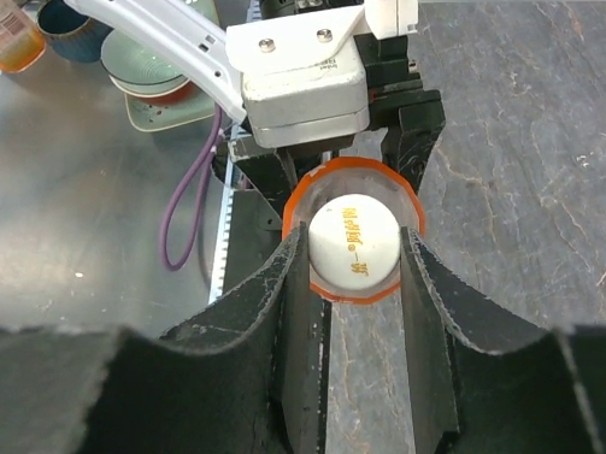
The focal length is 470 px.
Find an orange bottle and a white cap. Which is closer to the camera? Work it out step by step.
Orange bottle: pixel (11, 39), depth ≈ 60.4 cm
White cap: pixel (354, 234), depth ≈ 14.2 cm
Depths: 14.2 < 60.4
Answer: white cap
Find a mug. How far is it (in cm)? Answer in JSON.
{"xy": [72, 33], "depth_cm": 59.2}
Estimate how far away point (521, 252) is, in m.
0.530
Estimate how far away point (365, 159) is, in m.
0.205
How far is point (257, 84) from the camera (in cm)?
15.5
